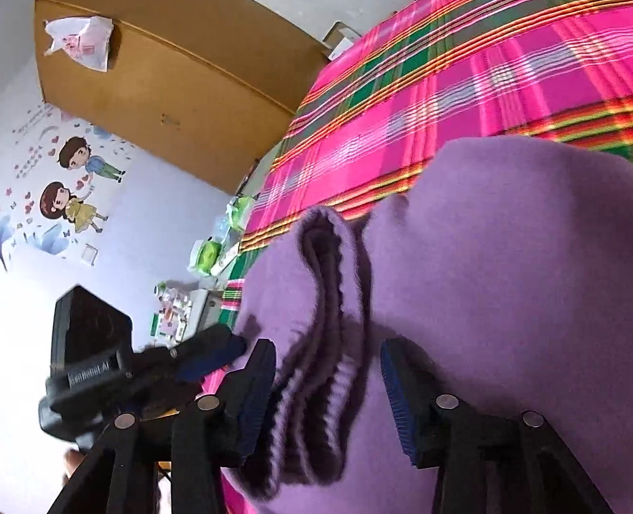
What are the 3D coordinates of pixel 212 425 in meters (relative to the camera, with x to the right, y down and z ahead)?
(-0.029, 0.046, 0.068)

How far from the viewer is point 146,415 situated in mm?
175

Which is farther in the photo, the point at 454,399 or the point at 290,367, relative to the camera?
the point at 290,367

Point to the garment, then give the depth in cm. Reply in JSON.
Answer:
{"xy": [547, 299], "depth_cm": 7.2}

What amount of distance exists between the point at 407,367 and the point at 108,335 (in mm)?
244

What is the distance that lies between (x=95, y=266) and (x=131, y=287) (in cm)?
23.5

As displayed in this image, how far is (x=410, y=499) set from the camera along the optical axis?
0.075m

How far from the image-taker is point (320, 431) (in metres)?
0.115

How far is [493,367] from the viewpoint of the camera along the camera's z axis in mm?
80

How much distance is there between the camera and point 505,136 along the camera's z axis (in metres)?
0.097

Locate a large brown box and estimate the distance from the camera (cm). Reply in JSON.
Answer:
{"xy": [166, 66], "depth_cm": 82.6}

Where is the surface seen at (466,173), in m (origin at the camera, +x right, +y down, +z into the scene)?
(0.064, -0.037, 0.111)

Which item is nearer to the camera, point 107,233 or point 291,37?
point 291,37

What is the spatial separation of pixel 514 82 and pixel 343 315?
0.170 m

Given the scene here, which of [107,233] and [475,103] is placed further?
[107,233]

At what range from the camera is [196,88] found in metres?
0.930

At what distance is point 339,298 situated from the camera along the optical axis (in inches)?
5.50

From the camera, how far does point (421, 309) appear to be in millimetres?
111

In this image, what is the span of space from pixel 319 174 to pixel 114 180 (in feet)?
5.026
